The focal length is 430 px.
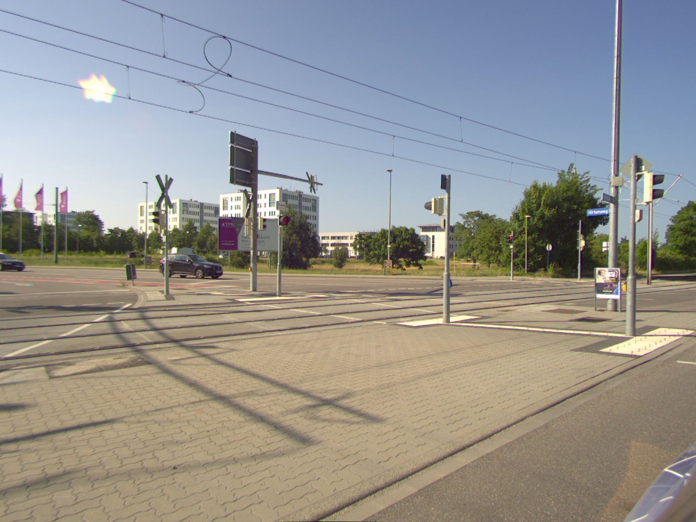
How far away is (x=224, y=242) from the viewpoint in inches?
2040

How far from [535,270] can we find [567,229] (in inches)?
227

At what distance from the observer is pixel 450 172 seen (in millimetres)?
10539

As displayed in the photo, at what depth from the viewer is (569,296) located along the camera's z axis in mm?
18910

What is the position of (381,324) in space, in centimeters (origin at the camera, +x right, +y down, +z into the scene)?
(77, 141, 1002)

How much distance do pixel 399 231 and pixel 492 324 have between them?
46.0 meters

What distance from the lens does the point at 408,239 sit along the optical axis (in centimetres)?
5453

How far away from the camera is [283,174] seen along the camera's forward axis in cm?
2121

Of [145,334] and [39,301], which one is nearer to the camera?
[145,334]

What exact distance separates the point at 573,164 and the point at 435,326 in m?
41.5

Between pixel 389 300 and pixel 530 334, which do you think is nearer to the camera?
pixel 530 334

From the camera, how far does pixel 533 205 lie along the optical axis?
41970 mm

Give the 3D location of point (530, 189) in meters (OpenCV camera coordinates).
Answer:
(17.41, -6.62, 41.89)

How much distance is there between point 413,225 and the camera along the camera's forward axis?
59.0 m

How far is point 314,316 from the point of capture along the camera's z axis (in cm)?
1147

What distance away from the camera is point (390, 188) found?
36585mm

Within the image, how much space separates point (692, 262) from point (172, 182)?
81601 millimetres

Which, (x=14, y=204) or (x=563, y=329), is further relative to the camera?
(x=14, y=204)

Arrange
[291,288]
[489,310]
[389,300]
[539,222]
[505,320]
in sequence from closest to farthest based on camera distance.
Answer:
[505,320] → [489,310] → [389,300] → [291,288] → [539,222]

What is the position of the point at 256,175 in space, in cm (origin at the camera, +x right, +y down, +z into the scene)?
(-399, -362, 1868)

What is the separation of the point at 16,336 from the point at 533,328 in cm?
1045

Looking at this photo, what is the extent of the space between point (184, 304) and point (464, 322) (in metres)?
8.42

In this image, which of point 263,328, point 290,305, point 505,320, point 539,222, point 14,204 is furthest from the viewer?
point 14,204
